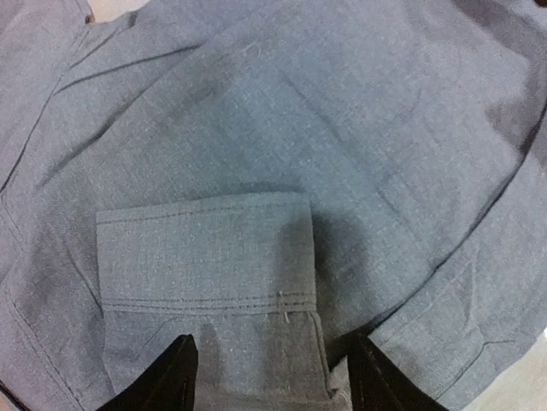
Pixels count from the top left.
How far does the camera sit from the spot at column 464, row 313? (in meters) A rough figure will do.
0.12 m
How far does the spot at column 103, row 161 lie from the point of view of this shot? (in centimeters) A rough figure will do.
14 cm
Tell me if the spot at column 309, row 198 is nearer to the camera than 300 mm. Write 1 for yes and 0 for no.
1
